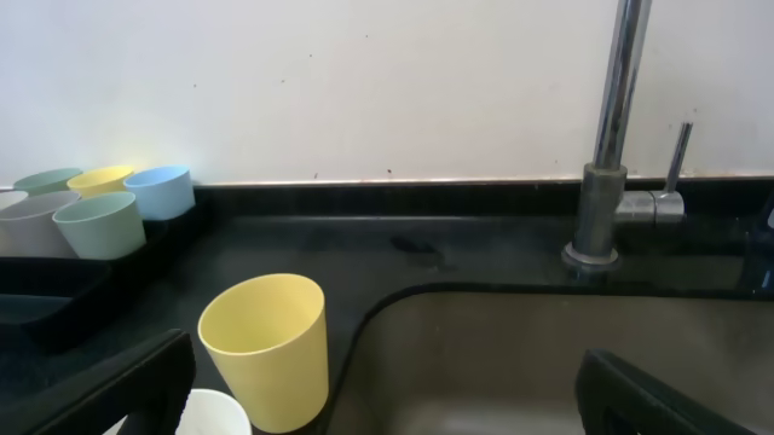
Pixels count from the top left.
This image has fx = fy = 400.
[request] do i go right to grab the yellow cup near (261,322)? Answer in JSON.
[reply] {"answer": false}
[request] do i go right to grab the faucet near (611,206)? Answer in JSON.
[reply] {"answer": true}
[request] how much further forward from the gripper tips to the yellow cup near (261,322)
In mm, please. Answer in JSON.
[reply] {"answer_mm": 138}
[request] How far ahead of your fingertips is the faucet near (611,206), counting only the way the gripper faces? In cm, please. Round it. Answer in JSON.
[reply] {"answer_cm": 25}
